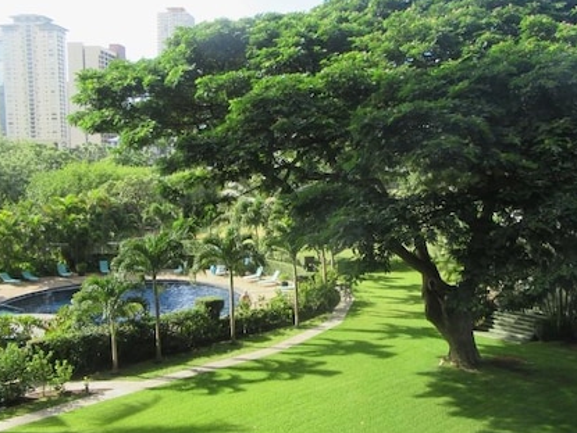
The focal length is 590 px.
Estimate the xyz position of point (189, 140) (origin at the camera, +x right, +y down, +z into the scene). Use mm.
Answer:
(-2004, -1547, 12347)

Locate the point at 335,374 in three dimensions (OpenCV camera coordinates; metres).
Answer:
(1.20, 3.98, 14.91)

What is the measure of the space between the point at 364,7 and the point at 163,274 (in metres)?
25.2

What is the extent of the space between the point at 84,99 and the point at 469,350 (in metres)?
11.1

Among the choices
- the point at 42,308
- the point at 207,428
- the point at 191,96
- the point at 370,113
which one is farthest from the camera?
the point at 42,308

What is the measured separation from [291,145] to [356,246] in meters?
2.69

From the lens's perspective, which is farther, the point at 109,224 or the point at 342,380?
the point at 109,224

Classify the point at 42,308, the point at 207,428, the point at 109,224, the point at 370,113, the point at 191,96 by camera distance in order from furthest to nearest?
the point at 109,224
the point at 42,308
the point at 191,96
the point at 207,428
the point at 370,113

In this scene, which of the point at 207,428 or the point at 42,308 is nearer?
the point at 207,428

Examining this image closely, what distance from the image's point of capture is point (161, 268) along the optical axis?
18.5 m

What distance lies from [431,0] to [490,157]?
5837mm

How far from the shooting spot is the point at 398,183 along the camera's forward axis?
13419 mm

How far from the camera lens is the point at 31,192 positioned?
4291cm

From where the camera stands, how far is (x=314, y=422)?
37.4ft

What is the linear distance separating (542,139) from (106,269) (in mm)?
32500

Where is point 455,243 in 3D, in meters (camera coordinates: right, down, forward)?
(3.57, 0.58, 12.52)

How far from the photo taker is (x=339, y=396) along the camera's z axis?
1298 centimetres

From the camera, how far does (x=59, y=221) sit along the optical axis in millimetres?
35980

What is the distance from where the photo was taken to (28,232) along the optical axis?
34541mm

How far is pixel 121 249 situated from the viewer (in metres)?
18.6

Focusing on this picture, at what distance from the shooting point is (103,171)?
46.3 metres

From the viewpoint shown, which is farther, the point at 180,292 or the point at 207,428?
the point at 180,292

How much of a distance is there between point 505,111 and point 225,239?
12316 millimetres
